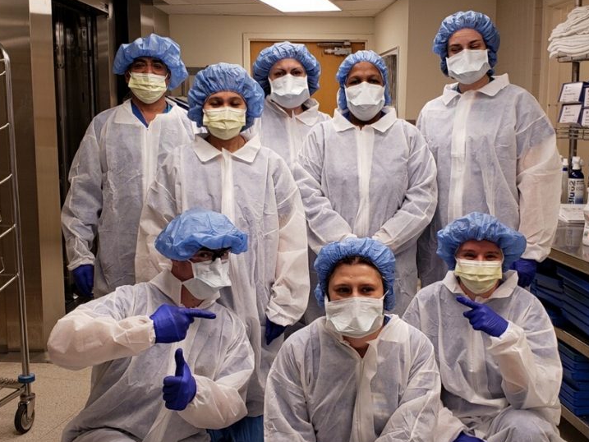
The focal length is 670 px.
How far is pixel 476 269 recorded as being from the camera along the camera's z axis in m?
1.86

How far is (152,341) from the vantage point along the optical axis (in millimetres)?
1607

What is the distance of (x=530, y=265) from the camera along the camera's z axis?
226 centimetres

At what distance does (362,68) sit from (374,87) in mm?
80

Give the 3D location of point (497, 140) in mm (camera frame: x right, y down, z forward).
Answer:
(707, -279, 2323)

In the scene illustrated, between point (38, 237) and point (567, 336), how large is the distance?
99.4 inches

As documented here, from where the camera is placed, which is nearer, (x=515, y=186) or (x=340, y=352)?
(x=340, y=352)

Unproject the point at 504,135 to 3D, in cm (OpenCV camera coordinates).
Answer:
(73, -30, 232)

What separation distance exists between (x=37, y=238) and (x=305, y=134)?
162cm

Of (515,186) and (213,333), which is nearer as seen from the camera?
(213,333)

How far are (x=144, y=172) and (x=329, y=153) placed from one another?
27.2 inches

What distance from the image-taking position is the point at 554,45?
317 centimetres

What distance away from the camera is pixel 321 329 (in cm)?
166

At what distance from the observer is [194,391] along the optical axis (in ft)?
5.13

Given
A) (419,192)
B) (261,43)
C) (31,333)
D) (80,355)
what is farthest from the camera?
(261,43)

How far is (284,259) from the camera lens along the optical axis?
2.08m

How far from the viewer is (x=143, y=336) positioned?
1592 millimetres

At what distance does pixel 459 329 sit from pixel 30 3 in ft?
8.64

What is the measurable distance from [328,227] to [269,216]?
26 cm

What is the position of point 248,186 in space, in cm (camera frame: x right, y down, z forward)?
(-14, -11, 206)

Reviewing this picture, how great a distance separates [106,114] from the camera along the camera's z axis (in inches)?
100

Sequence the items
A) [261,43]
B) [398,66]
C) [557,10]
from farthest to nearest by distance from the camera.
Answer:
1. [261,43]
2. [398,66]
3. [557,10]

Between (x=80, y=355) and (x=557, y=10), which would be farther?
(x=557, y=10)
